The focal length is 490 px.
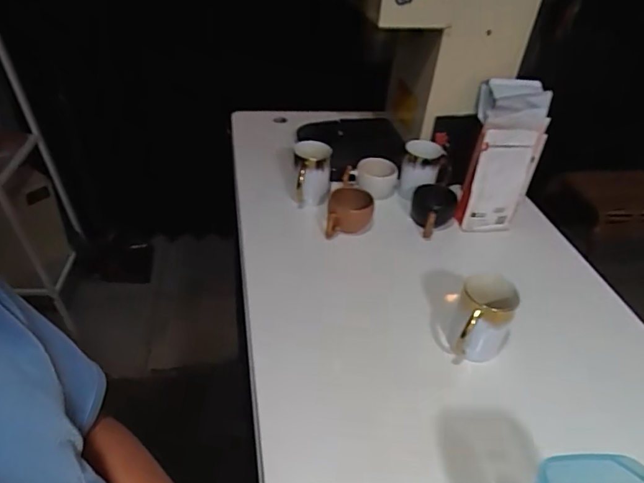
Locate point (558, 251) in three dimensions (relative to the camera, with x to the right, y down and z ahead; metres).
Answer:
(0.402, 0.016, 0.829)

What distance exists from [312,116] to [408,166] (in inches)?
15.29

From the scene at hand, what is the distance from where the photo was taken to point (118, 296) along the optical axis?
6.243 feet

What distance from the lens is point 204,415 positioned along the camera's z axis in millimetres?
1662

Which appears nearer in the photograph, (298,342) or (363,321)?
(363,321)

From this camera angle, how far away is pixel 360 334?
1.094 metres

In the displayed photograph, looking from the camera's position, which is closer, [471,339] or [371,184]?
[471,339]

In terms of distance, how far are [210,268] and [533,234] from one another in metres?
1.356

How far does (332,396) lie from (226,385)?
65.9 cm

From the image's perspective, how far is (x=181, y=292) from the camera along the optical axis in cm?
192.5

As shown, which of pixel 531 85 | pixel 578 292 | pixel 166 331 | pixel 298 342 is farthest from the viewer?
pixel 166 331

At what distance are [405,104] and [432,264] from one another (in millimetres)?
428

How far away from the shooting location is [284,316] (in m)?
1.162

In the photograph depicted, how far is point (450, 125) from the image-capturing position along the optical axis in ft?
3.242

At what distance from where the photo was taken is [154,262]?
2.062 metres

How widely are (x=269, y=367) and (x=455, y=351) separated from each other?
659mm

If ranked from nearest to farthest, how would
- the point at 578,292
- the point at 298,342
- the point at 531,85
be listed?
1. the point at 578,292
2. the point at 531,85
3. the point at 298,342

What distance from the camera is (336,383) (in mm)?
1155

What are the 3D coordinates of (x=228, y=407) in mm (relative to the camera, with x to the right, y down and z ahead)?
(-319, 565, 1659)

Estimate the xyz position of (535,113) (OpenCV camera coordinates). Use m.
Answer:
(0.395, -0.237, 0.905)

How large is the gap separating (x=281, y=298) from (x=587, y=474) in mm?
805

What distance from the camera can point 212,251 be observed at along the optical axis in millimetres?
2059
